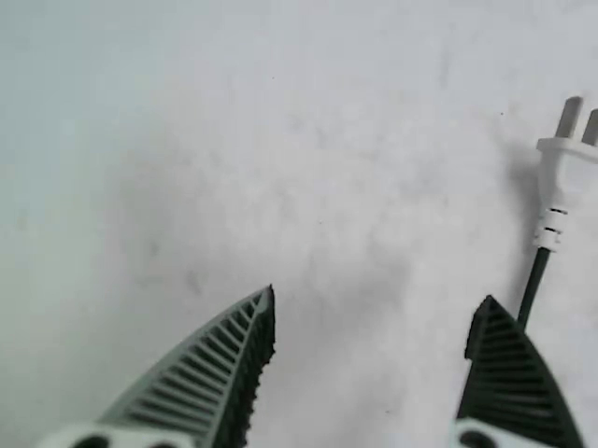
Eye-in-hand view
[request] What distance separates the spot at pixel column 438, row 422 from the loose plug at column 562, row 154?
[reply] About 4.3 inches.
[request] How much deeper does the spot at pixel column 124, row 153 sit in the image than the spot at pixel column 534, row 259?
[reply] The spot at pixel column 124, row 153 sits 2.2 inches further back.
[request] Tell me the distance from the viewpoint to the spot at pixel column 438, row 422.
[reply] I'd say 5.8 inches.
